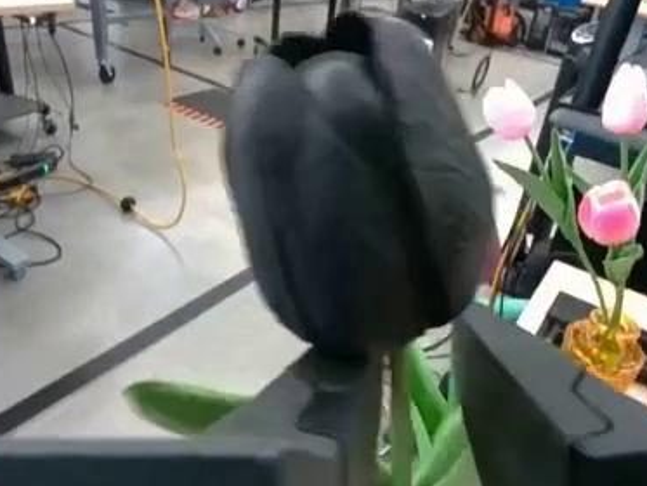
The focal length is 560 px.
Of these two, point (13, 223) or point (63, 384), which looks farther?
point (13, 223)

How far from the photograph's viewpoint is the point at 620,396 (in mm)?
65

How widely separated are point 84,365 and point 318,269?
1766 mm

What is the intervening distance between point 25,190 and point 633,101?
8.255 ft

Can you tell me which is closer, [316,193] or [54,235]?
[316,193]

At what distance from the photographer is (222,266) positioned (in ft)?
7.037

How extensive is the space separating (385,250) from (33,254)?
2.266 metres

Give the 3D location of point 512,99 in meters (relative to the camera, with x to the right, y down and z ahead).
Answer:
(0.147, -0.111, 0.422)

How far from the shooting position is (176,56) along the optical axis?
14.340ft

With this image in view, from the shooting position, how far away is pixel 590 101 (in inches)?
34.84

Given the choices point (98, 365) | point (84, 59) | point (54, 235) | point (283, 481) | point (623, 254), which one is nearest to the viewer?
point (283, 481)

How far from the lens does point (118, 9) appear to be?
13.378ft

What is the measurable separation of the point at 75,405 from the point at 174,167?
1.476 meters

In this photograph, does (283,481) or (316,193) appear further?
(316,193)

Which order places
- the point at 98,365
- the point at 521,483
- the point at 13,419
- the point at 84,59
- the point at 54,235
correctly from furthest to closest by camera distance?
1. the point at 84,59
2. the point at 54,235
3. the point at 98,365
4. the point at 13,419
5. the point at 521,483

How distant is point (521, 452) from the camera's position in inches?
2.62

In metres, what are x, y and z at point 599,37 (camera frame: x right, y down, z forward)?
(0.440, -0.328, 0.849)

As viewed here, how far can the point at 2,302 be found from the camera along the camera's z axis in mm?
1868

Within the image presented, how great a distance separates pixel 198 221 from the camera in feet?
7.894

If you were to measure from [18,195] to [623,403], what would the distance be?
8.706 ft

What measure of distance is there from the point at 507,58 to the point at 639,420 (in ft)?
18.683

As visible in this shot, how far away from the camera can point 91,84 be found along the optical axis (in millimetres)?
3656

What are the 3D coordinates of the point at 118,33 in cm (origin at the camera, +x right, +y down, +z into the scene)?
(-164.2, -169.2, 460.8)
